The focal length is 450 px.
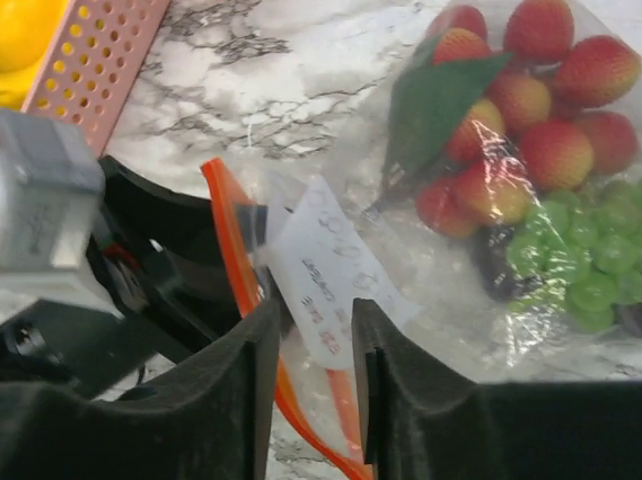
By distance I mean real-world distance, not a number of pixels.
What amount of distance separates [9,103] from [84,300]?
0.30 metres

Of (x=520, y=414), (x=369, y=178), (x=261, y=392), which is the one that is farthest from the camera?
(x=369, y=178)

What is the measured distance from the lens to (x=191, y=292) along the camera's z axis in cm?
18.1

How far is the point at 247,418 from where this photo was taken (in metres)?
0.10

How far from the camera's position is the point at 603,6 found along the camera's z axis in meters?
0.28

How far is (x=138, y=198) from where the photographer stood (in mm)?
223

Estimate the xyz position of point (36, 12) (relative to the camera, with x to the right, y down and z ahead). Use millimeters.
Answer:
(-244, -195, 391)

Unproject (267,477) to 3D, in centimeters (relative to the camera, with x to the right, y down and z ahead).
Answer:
(-3.8, 17.0, 31.2)

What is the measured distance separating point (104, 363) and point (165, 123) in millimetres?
246

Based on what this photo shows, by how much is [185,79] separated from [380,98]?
175mm

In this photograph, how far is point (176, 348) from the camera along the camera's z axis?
20.4 centimetres

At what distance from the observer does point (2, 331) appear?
20.1cm

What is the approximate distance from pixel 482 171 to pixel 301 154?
0.15 metres

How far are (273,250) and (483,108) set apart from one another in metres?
0.13

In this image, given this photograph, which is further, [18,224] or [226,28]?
[226,28]

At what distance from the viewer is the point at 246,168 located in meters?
0.35

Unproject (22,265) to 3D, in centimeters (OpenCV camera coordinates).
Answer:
(-9.7, 0.8, 14.6)

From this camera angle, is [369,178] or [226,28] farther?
[226,28]

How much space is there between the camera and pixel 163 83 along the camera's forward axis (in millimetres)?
396

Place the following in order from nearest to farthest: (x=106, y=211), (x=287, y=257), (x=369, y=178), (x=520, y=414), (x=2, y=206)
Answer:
(x=520, y=414)
(x=2, y=206)
(x=106, y=211)
(x=287, y=257)
(x=369, y=178)

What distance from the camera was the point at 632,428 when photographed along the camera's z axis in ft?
0.10

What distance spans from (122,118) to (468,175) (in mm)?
319

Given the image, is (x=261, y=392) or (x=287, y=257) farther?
(x=287, y=257)
